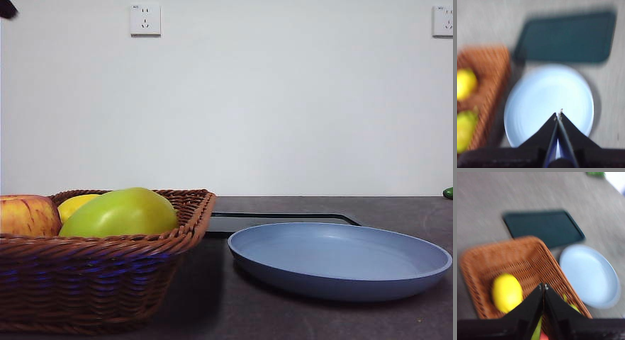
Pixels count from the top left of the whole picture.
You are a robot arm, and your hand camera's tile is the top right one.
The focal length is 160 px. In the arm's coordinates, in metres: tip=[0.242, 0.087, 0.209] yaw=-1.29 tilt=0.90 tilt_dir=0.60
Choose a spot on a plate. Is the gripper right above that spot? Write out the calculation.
Plate: at (548, 96)
Spot straight below the gripper: (599, 149)
Offset right in the image ≈ -0.105 m
Offset up in the image ≈ 0.118 m
Image right, in the arm's axes = (cos(yaw), sin(yaw)) = (cos(-1.29), sin(-1.29)) = (0.277, -0.961)
Image up, in the arm's axes = (-sin(yaw), cos(yaw)) = (0.961, 0.277)
Move = offset right × image right + offset up × image up = -0.105 × (0.277, -0.961) + 0.118 × (0.961, 0.277) = (0.084, 0.134) m
Target = tip + move = (0.242, 0.087) + (0.084, 0.134) = (0.326, 0.221) m
Distance to move = √(0.084² + 0.134²) = 0.158 m
Lined up (within 0.02 m)? 0.158 ≥ 0.02, so no
